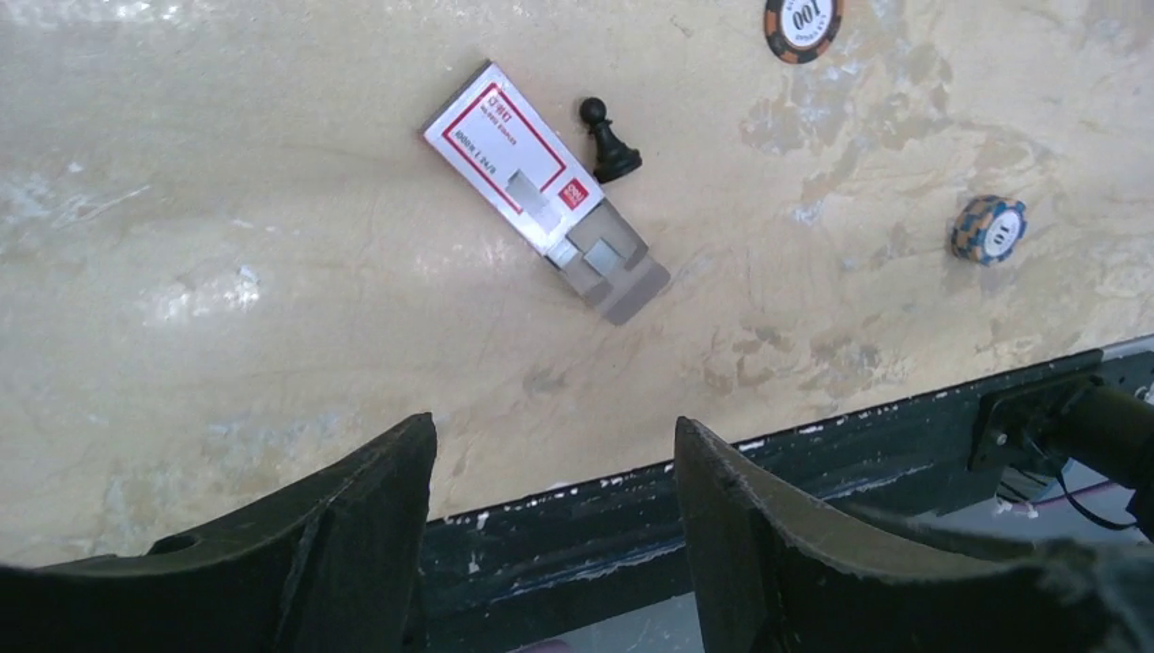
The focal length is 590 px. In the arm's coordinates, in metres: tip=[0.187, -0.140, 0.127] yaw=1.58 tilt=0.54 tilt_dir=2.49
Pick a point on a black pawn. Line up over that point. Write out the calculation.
Black pawn: at (618, 159)
Where the gripper would land: (467, 278)
Gap right in the image ≈ 0.060 m
Gap up in the image ≈ 0.049 m
Image right, in the arm's axes = (cos(yaw), sin(yaw)) = (cos(1.58), sin(1.58)) = (-0.009, 1.000)
Image up, in the arm's axes = (-sin(yaw), cos(yaw)) = (-1.000, -0.009)
Move = gap right × image right + gap up × image up = 0.060 × (-0.009, 1.000) + 0.049 × (-1.000, -0.009) = (-0.050, 0.060) m
Target = tip + move = (0.187, -0.140) + (-0.050, 0.060) = (0.137, -0.080) m
Length of the move = √((-0.050)² + 0.060²) = 0.078 m
Lined up already (within 0.02 m)? 0.078 ≥ 0.02, so no
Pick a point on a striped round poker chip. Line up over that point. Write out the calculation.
Striped round poker chip: at (987, 234)
Where the gripper would land: (467, 278)
Gap right in the image ≈ 0.296 m
Gap up in the image ≈ 0.000 m
Image right, in the arm's axes = (cos(yaw), sin(yaw)) = (cos(1.58), sin(1.58)) = (-0.009, 1.000)
Image up, in the arm's axes = (-sin(yaw), cos(yaw)) = (-1.000, -0.009)
Move = gap right × image right + gap up × image up = 0.296 × (-0.009, 1.000) + 0.000 × (-1.000, -0.009) = (-0.003, 0.296) m
Target = tip + move = (0.187, -0.140) + (-0.003, 0.296) = (0.184, 0.156) m
Length of the move = √((-0.003)² + 0.296²) = 0.296 m
Lined up already (within 0.02 m)? 0.296 ≥ 0.02, so no
